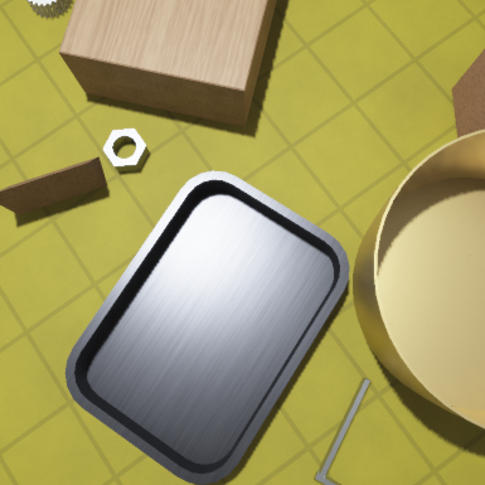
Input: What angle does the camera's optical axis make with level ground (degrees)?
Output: 80
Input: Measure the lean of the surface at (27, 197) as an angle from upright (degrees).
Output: 0
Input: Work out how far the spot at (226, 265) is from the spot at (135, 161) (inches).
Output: 4
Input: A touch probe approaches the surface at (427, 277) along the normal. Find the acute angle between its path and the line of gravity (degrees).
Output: 0
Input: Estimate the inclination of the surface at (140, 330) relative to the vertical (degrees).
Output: 90
